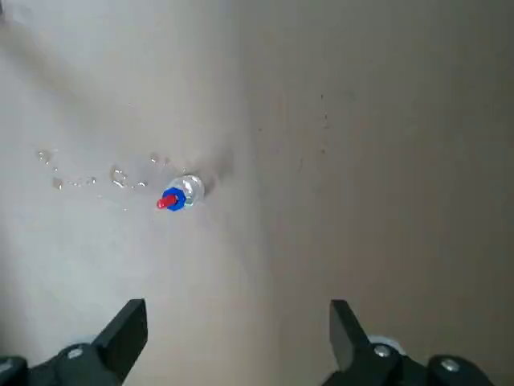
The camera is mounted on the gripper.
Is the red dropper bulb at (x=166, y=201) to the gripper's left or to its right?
Left
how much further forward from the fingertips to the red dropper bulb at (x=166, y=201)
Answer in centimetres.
30.5 cm
